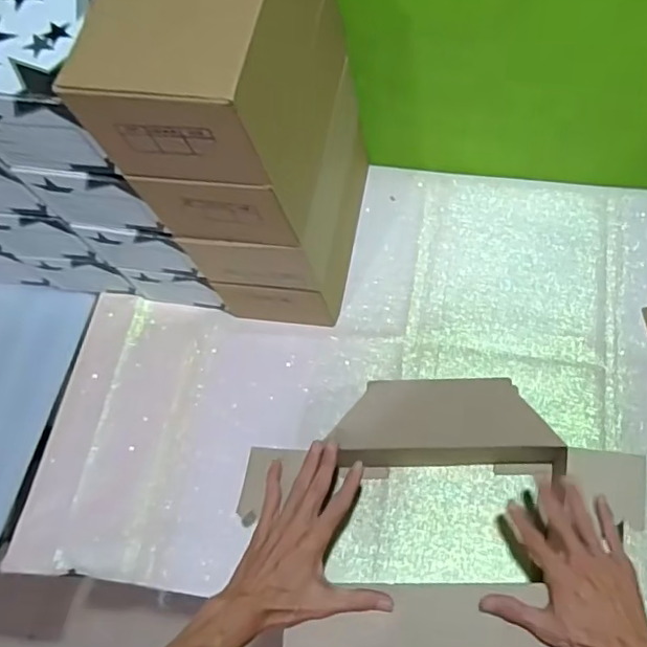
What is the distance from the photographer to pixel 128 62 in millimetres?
477

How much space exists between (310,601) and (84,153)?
45.5 cm

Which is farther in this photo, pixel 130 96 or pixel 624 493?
pixel 624 493

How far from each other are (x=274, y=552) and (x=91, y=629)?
3.845 ft

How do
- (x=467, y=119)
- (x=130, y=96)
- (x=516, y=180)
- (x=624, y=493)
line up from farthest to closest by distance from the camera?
(x=516, y=180) → (x=467, y=119) → (x=624, y=493) → (x=130, y=96)

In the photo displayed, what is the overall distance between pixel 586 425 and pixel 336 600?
0.37 metres

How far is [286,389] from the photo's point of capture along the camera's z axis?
0.78m

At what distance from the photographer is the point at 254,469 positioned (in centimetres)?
67.3

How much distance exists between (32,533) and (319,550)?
1.319 feet

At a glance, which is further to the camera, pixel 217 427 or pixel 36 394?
pixel 36 394

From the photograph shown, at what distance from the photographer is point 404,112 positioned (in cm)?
79.5

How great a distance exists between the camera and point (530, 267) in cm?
78.8

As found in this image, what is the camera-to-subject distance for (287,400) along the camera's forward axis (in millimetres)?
775

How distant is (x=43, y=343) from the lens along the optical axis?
88.7cm

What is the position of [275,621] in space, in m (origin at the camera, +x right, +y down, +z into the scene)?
(-0.040, 0.276, 0.541)

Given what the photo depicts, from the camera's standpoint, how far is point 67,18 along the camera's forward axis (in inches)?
21.83

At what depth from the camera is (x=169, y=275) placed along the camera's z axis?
0.79m

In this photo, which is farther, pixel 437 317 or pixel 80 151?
pixel 437 317

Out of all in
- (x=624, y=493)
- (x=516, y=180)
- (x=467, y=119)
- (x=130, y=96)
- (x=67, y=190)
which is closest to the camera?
(x=130, y=96)

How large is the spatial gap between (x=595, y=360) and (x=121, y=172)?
57.3 centimetres

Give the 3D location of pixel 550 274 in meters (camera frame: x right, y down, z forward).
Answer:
(0.318, -0.067, 0.778)

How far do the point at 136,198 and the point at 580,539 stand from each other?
1.803 ft

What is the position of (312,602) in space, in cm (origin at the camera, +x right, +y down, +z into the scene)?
(-0.6, 26.4, 54.9)
